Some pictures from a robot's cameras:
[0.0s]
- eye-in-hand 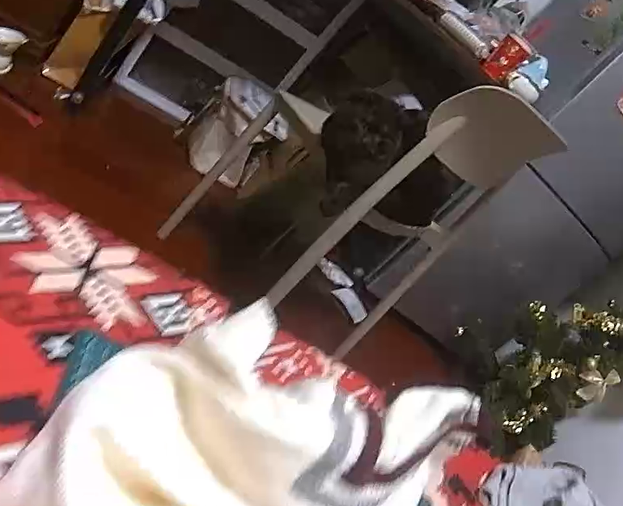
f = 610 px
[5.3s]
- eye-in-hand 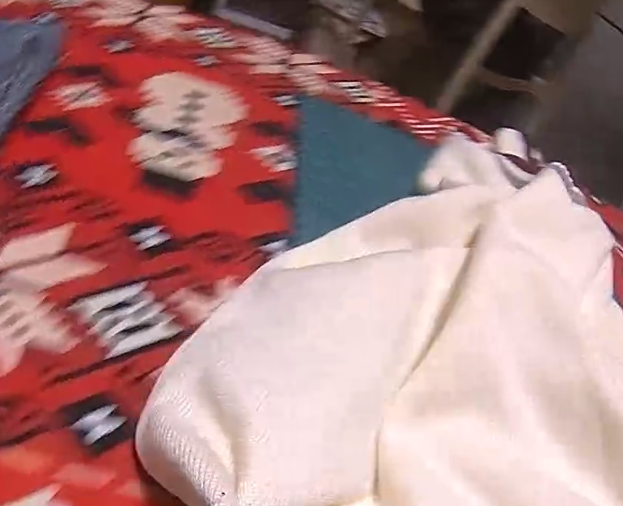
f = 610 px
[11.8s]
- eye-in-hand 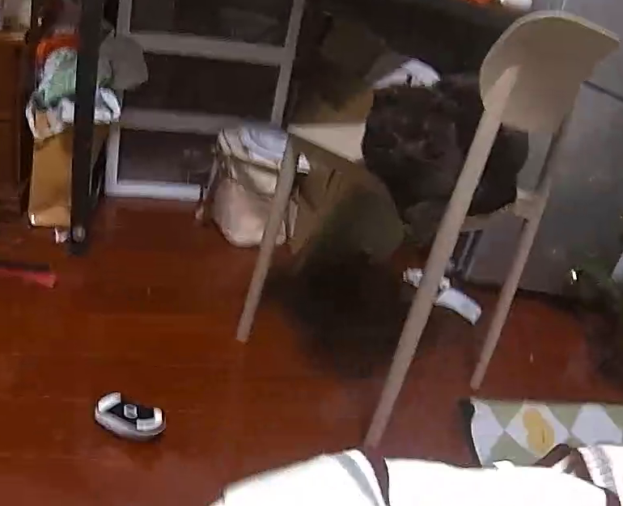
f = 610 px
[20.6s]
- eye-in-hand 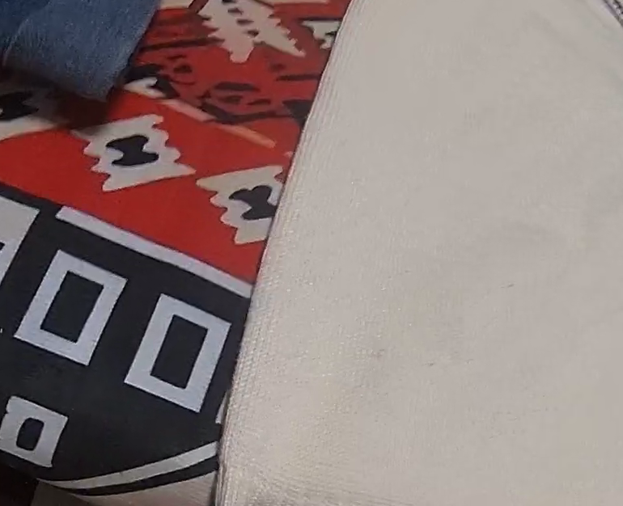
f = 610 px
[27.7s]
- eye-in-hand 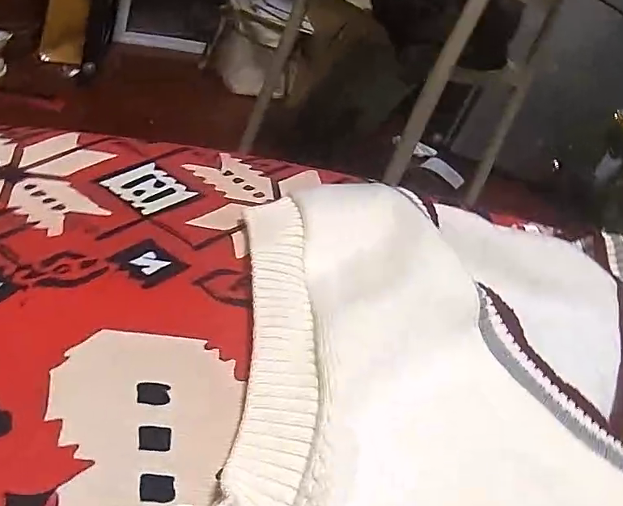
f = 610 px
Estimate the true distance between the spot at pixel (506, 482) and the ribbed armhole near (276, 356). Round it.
0.1m
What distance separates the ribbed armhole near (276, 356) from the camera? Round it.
0.2m
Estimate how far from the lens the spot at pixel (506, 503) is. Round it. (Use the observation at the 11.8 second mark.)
0.3m
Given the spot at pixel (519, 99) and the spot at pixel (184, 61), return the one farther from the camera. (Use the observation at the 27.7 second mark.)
the spot at pixel (184, 61)
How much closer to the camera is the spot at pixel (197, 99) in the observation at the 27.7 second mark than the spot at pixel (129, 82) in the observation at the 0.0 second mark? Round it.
0.3m
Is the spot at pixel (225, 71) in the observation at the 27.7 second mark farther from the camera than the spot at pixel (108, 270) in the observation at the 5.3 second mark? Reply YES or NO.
YES
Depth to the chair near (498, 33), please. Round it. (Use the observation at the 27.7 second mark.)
0.9m
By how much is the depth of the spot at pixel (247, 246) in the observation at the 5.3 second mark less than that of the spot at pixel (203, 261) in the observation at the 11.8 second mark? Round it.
1.1m
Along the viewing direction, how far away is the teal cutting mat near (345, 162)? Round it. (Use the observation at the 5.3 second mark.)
0.4m
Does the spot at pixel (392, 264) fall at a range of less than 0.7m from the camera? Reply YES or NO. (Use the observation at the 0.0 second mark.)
NO
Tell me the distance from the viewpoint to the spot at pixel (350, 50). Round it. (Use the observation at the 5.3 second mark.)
1.7m
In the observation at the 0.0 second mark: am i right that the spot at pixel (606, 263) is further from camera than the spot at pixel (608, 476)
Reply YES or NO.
YES
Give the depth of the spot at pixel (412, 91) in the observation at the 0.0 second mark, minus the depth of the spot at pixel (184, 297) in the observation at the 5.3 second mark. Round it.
1.4m
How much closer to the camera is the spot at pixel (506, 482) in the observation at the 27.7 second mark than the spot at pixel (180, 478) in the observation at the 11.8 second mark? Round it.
0.6m
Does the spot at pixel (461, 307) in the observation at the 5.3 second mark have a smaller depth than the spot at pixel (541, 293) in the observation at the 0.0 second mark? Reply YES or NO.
YES
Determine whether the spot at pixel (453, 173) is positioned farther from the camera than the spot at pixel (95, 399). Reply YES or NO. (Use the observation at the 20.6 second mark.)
YES
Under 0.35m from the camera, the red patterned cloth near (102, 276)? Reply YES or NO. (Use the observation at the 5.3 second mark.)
YES
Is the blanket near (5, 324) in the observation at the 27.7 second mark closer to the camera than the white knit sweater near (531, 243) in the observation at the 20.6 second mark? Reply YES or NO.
YES
